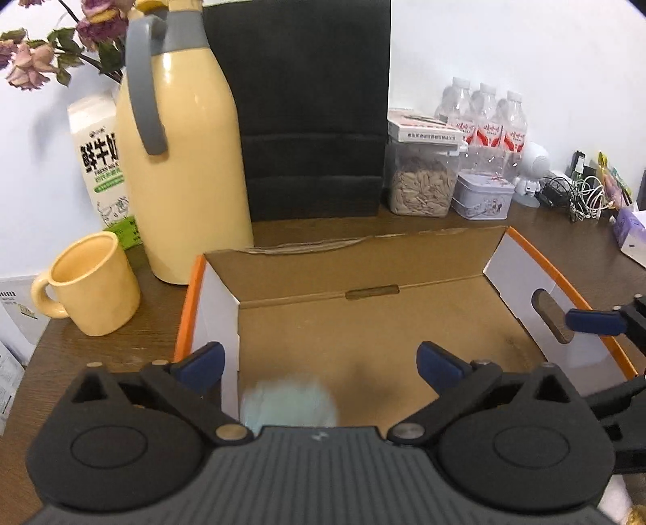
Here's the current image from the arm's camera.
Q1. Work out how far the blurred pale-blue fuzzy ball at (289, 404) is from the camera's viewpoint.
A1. approximately 21.6 cm

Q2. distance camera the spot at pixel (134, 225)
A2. approximately 37.5 cm

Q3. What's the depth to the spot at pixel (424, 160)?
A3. approximately 39.3 cm

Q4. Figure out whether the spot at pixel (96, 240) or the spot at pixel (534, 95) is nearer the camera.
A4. the spot at pixel (96, 240)

